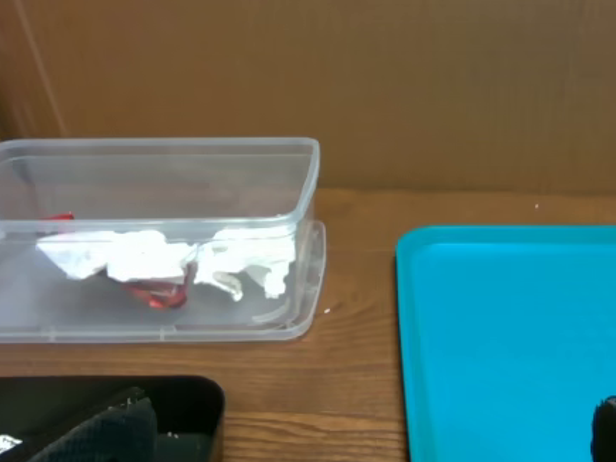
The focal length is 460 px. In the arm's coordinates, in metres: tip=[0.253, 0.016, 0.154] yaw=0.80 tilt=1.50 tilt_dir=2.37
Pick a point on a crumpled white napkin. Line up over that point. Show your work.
Crumpled white napkin: at (164, 258)
Going straight down, the gripper lands: below the picture
Offset right in the picture: about -0.148 m
Offset up in the picture: about 0.211 m
Picture right, in the arm's axes = (cos(yaw), sin(yaw)) = (cos(0.80), sin(0.80)) = (0.697, 0.717)
Picture up, in the arm's axes = (-sin(yaw), cos(yaw)) = (-0.717, 0.697)
Move = offset right * picture right + offset up * picture up = -0.148 * (0.697, 0.717) + 0.211 * (-0.717, 0.697) = (-0.254, 0.041) m
New position = tip + move = (0.253, 0.016) + (-0.254, 0.041) = (-0.001, 0.057) m
Distance to move = sqrt((-0.254)^2 + 0.041^2) = 0.257 m
Lined up before the move (within 0.02 m)? 0.257 >= 0.02, so no
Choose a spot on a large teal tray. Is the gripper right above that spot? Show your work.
Large teal tray: at (588, 336)
Going straight down, the gripper lands: below the picture
Offset right in the picture: about 0.171 m
Offset up in the picture: about 0.217 m
Picture right, in the arm's axes = (cos(yaw), sin(yaw)) = (cos(0.80), sin(0.80)) = (0.697, 0.717)
Picture up, in the arm's axes = (-sin(yaw), cos(yaw)) = (-0.717, 0.697)
Move = offset right * picture right + offset up * picture up = 0.171 * (0.697, 0.717) + 0.217 * (-0.717, 0.697) = (-0.036, 0.274) m
New position = tip + move = (0.253, 0.016) + (-0.036, 0.274) = (0.217, 0.290) m
Distance to move = sqrt((-0.036)^2 + 0.274^2) = 0.276 m
Lined up (within 0.02 m)? 0.276 >= 0.02, so no
